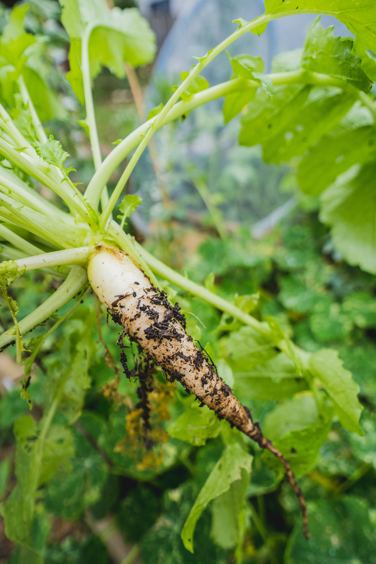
[request] Of the green radish leaf seen at (293, 119) and the white radish root, which lies nearer to the camera?
[reply] white radish root
[request] How long is the white radish root physically, in m? Leave out the unit.
[reply] 0.211
